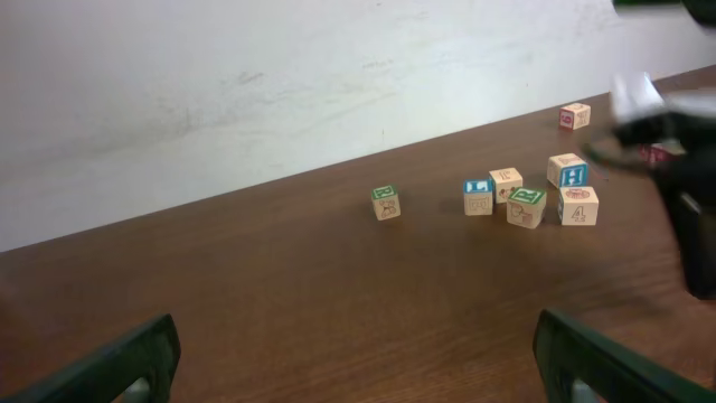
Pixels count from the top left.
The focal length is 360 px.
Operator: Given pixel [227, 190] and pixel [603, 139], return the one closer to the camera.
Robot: I'd say pixel [603, 139].
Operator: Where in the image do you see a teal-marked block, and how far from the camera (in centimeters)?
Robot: [478, 199], 41.2 centimetres
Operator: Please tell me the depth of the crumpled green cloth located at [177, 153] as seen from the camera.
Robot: I can't find the crumpled green cloth in this picture.
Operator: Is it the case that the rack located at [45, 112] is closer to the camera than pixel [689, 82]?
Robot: This photo doesn't show any rack.
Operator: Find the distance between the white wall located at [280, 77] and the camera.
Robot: It's 55.1 centimetres away.
